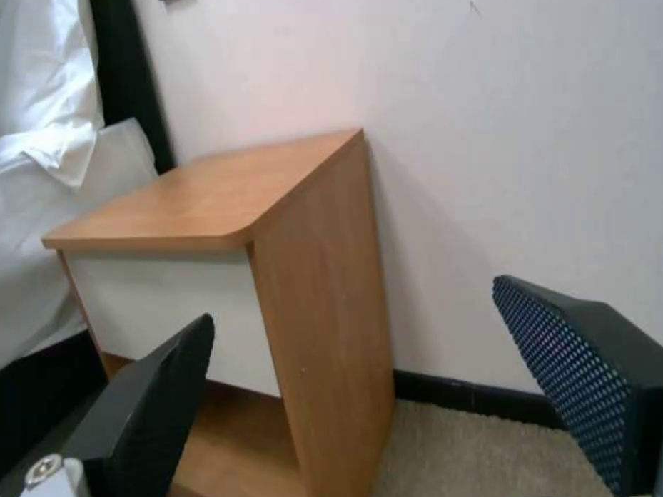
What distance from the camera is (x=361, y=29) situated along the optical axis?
519 millimetres

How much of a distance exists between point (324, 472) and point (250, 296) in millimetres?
228

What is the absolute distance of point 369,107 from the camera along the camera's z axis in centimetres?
55.2

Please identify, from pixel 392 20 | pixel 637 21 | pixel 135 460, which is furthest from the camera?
pixel 392 20

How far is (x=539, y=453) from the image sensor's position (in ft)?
1.821

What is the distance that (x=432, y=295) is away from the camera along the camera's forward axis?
60.7cm

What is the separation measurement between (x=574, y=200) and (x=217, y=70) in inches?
24.27

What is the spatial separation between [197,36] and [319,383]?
0.540 metres

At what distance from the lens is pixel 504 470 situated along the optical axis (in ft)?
1.806

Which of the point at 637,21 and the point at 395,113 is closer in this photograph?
the point at 637,21

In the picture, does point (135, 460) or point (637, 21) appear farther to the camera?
point (637, 21)

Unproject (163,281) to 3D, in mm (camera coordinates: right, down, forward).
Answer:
(-192, 28, 393)

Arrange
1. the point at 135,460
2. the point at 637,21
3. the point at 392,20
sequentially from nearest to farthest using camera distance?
the point at 135,460 → the point at 637,21 → the point at 392,20

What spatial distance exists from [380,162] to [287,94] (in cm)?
19.1

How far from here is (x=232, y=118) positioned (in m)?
0.679

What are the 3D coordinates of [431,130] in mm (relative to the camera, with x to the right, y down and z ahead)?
(149, -132, 520)

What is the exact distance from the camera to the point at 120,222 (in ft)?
1.416

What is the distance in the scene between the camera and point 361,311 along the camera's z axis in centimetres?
55.5

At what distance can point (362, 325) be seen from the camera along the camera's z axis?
560mm

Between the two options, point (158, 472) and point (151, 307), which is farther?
point (151, 307)

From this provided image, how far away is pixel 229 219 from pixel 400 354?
452 mm

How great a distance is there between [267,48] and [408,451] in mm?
587

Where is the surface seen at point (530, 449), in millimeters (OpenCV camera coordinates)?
(327, 248, 564)
